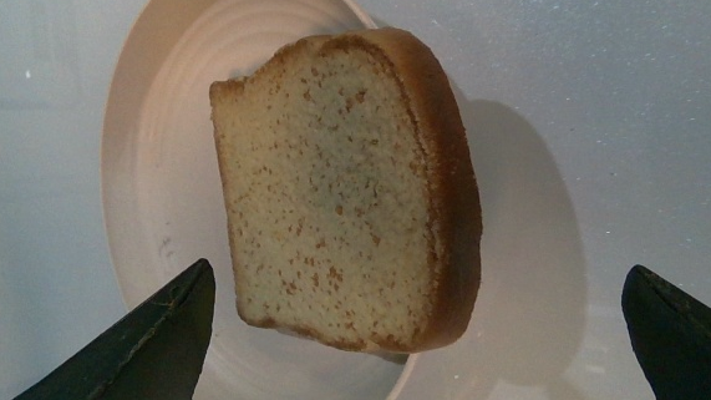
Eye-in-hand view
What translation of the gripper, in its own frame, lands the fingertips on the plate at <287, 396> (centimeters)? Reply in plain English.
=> The gripper should go 5 centimetres left, 14 centimetres down and 7 centimetres forward.
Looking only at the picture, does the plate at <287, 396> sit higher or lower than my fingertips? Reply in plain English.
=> The plate at <287, 396> is lower in the picture.
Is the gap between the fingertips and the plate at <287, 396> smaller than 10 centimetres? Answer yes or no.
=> no
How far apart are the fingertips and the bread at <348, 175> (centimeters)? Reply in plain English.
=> Roughly 6 centimetres.
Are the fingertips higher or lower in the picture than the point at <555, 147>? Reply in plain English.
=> In the picture, the fingertips appear lower than the point at <555, 147>.
